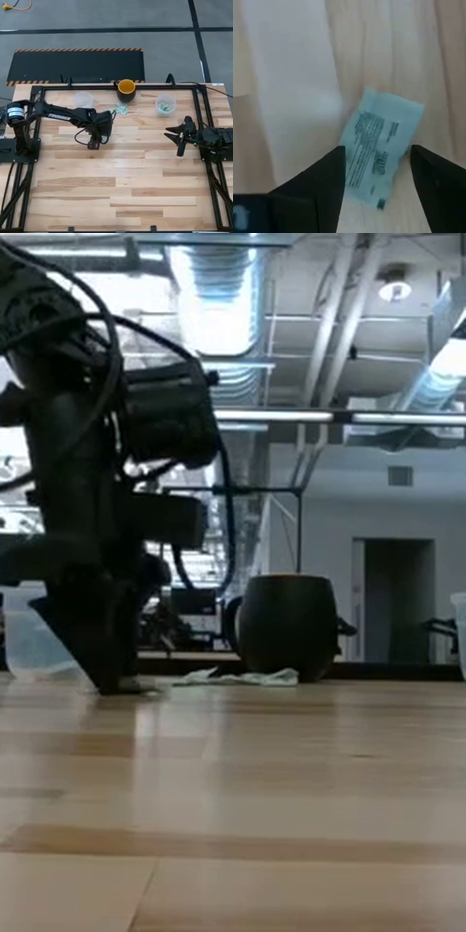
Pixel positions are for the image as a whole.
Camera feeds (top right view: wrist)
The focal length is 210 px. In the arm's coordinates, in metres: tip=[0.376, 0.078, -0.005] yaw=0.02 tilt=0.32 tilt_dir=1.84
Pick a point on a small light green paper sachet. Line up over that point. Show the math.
Small light green paper sachet: pixel (378, 152)
Where the gripper would land: (380, 155)
Gap right in the picture ≈ 0.000 m
Gap up in the picture ≈ 0.001 m
Picture right, in the arm's axes = (cos(yaw), sin(yaw)) = (cos(0.02), sin(0.02)) = (1.000, 0.020)
Picture up, in the arm's axes = (-sin(yaw), cos(yaw)) = (-0.020, 1.000)
Move = gap right · picture right + gap up · picture up = 0.000 · (1.000, 0.020) + 0.001 · (-0.020, 1.000) = (0.000, 0.001) m
New position = tip + move = (0.376, 0.078) + (0.000, 0.001) = (0.376, 0.079) m
Length of the move = √(0.000² + 0.001²) = 0.001 m
Lined up before the move (within 0.02 m)? 0.001 < 0.02, so yes
